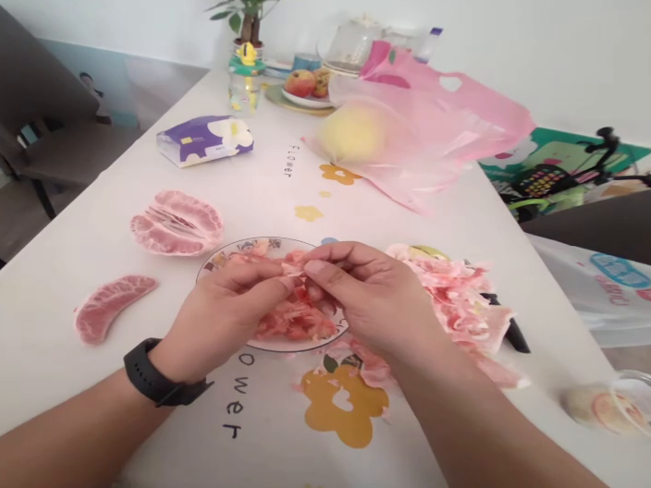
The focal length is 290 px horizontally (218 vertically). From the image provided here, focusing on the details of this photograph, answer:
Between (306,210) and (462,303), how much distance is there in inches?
11.55

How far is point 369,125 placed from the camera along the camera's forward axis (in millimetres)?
544

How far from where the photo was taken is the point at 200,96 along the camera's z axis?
0.74 meters

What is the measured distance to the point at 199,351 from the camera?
0.18 m

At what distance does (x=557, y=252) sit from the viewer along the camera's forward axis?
0.85m

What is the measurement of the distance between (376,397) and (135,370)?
0.26m

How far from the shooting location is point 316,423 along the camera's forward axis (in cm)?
28.4

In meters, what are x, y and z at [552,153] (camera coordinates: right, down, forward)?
(0.965, -0.523, 1.555)

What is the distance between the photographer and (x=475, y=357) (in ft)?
1.26

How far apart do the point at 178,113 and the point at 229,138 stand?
0.857 ft

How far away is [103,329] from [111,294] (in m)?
0.05

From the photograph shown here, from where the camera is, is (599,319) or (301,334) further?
(599,319)

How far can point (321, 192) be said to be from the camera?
579 mm

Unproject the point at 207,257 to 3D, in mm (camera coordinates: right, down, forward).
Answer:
(-158, 24, 361)

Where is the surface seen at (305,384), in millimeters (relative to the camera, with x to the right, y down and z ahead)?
(-22, 203, 307)

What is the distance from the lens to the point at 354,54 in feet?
3.10

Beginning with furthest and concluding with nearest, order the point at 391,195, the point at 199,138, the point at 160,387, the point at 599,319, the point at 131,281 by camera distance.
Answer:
the point at 599,319, the point at 391,195, the point at 199,138, the point at 131,281, the point at 160,387

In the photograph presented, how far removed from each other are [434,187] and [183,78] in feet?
3.37

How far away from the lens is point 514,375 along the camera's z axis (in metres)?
0.35

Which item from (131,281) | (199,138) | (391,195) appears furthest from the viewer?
(391,195)

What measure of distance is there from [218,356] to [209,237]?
0.21m

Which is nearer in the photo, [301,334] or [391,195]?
[301,334]

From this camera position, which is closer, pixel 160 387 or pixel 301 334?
pixel 160 387
